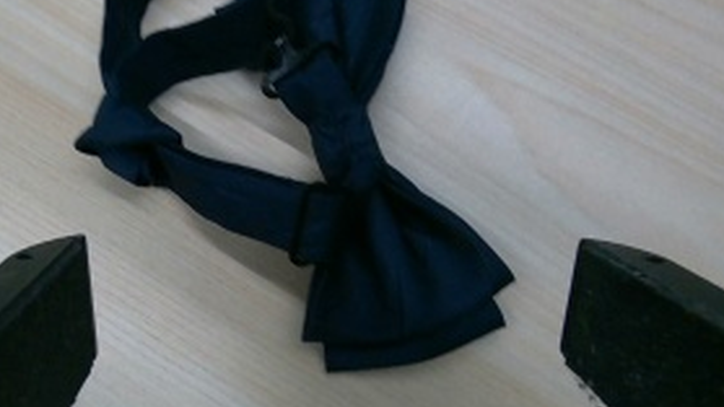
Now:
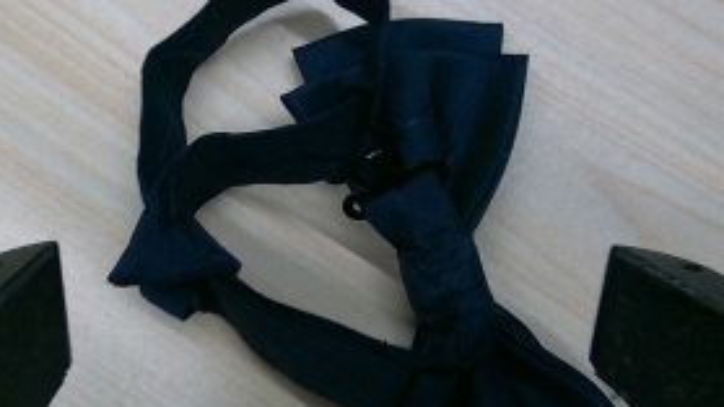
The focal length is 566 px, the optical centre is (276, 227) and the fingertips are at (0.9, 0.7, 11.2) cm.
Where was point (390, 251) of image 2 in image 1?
[304, 131]
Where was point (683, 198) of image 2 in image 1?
[546, 89]
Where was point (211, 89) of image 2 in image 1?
[165, 15]
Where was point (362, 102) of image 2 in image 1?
out of view
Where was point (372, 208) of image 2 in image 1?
[283, 88]
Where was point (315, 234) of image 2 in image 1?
[247, 125]
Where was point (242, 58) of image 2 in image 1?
out of view
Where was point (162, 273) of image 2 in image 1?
[115, 136]
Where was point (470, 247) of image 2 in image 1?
[362, 113]
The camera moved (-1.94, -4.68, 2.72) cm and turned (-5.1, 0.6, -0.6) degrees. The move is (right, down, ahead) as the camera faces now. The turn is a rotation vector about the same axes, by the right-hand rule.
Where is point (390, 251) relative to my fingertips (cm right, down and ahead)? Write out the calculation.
Match in image 1: (304, 131)
Lens distortion: small
Corrected for the turn = (304, 131) rotated by (5.1, -0.6, 0.6) degrees = (300, 79)
Shift in y = 79 - 251 = -172 px
Pixels from centre = 79 - 227 = -148 px
Depth = (focal length × move down - pixels from centre × move ahead) / shift = (566 × (-4.68) - (-148) × 2.72) / (-172) = (-2648.88 - (-402.56)) / (-172) = -2246.32 / (-172) = 13.1 cm
Right of the camera = (x - centre x) × depth / focal length = (390 - 276) × 13.1 / 566 = 2.6 cm
Down from the camera = (y - centre y) × depth / focal length = (251 - 227) × 13.1 / 566 = 0.6 cm
From the fingertips = (right, down, depth) - fingertips = (2.6, 0.6, 13.1) - (0.9, 0.7, 11.2) = (1.7, -0.1, 1.9) cm
Between the fingers? no
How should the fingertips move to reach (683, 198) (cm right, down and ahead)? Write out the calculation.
Match in image 1: (546, 89)
Lens distortion: small
Corrected for the turn = (546, 89) rotated by (5.1, -0.6, 0.6) degrees = (547, 38)
Shift in y = 38 - 198 = -160 px
Pixels from centre = 38 - 227 = -189 px
Depth = (focal length × move down - pixels from centre × move ahead) / shift = (566 × (-4.68) - (-189) × 2.72) / (-160) = (-2648.88 - (-514.08)) / (-160) = -2134.8 / (-160) = 13.3 cm
Right of the camera = (x - centre x) × depth / focal length = (683 - 276) × 13.3 / 566 = 9.6 cm
Down from the camera = (y - centre y) × depth / focal length = (198 - 227) × 13.3 / 566 = -0.7 cm
From the fingertips = (right, down, depth) - fingertips = (9.6, -0.7, 13.3) - (0.9, 0.7, 11.2) = (8.7, -1.4, 2.1) cm
Between the fingers? no
